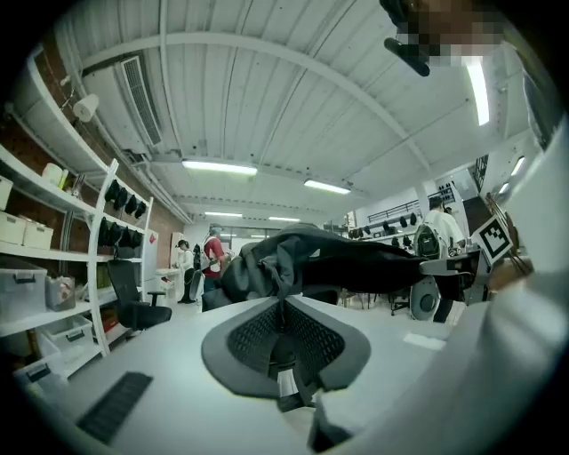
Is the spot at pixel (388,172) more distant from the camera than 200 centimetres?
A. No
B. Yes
B
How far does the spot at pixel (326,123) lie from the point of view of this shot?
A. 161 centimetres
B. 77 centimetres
A
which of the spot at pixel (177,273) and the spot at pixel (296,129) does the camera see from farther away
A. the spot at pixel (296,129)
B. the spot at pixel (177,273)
B
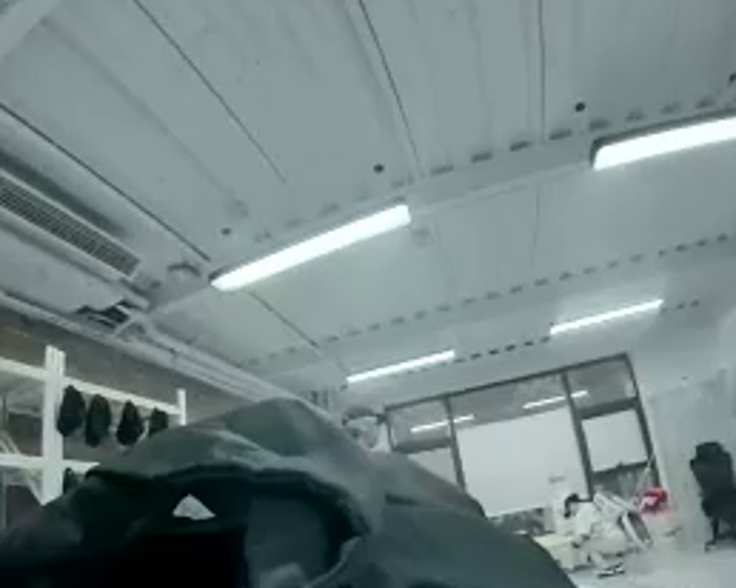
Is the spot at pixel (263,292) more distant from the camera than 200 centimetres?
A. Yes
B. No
A
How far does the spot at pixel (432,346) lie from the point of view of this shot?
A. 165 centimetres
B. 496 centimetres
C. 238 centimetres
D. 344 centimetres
B
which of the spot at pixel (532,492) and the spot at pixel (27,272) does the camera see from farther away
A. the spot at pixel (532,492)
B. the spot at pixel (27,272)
A
